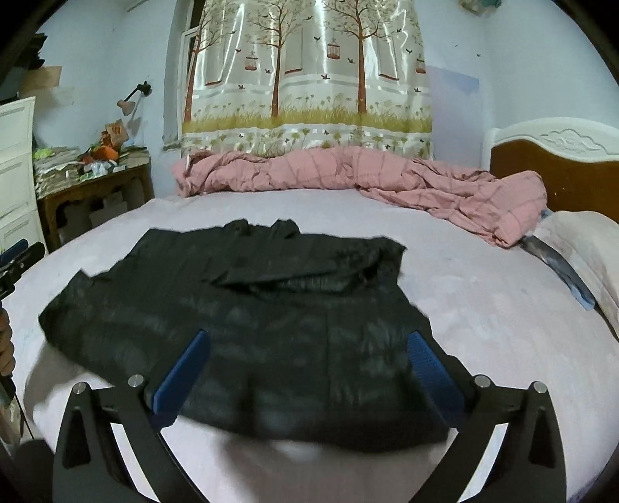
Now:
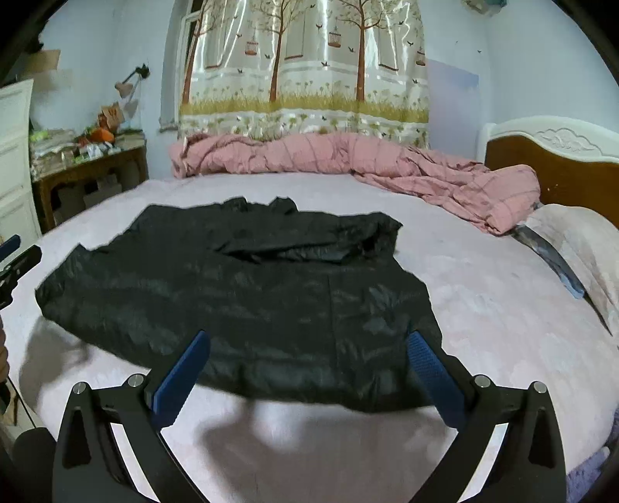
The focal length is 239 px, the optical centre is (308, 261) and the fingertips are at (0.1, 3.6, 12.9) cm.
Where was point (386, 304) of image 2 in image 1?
[386, 342]
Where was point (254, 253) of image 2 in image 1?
[252, 284]
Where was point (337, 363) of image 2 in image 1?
[331, 409]
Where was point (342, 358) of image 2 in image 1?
[336, 404]
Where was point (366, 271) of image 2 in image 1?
[367, 302]
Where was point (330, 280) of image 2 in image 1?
[329, 315]
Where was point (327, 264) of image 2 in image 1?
[327, 295]
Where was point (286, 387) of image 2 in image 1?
[279, 434]
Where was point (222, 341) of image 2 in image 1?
[215, 383]
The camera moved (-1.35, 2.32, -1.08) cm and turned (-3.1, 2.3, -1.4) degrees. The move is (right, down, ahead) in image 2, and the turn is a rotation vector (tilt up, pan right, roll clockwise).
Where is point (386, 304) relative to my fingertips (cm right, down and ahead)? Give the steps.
In image 1: (386, 342)
Lens distortion: too large to triangulate
Depth ≈ 21.6 cm
Right of the camera ≈ 7.4 cm
Down from the camera ≈ 4.1 cm
From the fingertips = (right, down, depth) − fingertips = (7.4, 4.1, 21.6) − (0.1, 3.6, 12.9) = (7.3, 0.5, 8.7) cm
Between the fingers? no
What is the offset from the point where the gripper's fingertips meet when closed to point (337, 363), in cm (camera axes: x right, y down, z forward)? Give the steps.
In image 1: (331, 409)
Lens distortion: too large to triangulate
Depth ≈ 16.8 cm
Right of the camera ≈ 2.2 cm
Down from the camera ≈ 7.8 cm
From the fingertips = (right, down, depth) − fingertips = (2.2, 7.8, 16.8) − (0.1, 3.6, 12.9) = (2.1, 4.2, 3.9) cm
Between the fingers? no
